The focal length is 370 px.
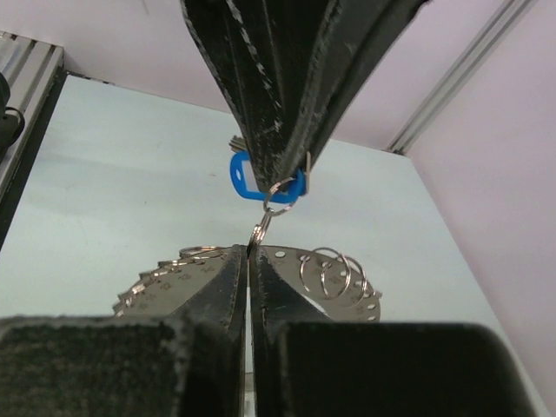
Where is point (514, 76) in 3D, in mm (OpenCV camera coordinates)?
(409, -228, 674)

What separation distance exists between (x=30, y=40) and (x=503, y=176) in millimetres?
835

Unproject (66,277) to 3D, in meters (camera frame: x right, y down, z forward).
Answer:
(-0.225, 0.073, 0.379)

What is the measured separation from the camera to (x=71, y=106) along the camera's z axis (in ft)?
1.777

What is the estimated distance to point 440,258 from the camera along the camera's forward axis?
2.186ft

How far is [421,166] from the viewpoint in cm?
83.6

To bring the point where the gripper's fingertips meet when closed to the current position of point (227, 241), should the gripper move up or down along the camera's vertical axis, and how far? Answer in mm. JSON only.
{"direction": "down", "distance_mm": 27}

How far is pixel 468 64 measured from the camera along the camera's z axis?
2.448 feet

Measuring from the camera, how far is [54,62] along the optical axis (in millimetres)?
586

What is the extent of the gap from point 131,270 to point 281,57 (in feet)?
1.178

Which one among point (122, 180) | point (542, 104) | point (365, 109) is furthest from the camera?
point (365, 109)

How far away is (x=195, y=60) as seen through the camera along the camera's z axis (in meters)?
0.676

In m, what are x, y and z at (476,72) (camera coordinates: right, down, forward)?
(0.381, -0.262, 0.746)

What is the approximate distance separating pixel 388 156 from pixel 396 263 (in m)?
0.298

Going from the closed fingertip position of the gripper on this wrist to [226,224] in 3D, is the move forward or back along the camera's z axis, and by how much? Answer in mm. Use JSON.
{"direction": "forward", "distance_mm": 368}

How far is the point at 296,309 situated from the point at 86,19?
2.261 feet

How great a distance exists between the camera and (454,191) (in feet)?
2.455

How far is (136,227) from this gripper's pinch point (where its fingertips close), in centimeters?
34.7

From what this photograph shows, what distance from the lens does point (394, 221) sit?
683 mm

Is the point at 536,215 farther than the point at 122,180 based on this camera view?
Yes

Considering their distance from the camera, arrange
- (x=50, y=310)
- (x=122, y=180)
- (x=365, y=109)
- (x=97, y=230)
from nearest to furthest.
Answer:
(x=50, y=310)
(x=97, y=230)
(x=122, y=180)
(x=365, y=109)

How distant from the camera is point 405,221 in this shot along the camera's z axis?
69.5 centimetres

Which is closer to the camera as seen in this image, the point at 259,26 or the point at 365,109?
the point at 259,26

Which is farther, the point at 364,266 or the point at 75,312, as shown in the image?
the point at 364,266

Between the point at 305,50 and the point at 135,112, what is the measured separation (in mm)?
546

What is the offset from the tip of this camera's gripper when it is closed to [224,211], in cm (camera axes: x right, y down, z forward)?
(-6.5, -1.3, 38.1)

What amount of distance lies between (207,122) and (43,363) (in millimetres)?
650
